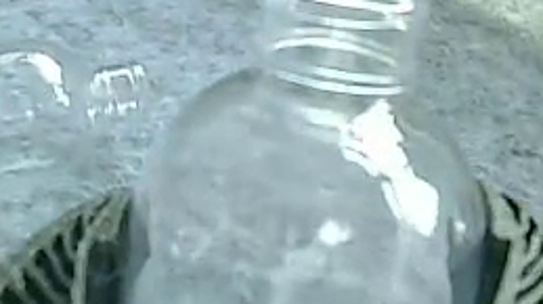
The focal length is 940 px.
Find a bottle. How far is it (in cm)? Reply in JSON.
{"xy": [311, 214], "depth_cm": 9.6}
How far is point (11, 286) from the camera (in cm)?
9.6
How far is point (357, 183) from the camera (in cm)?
9.7
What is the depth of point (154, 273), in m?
0.102
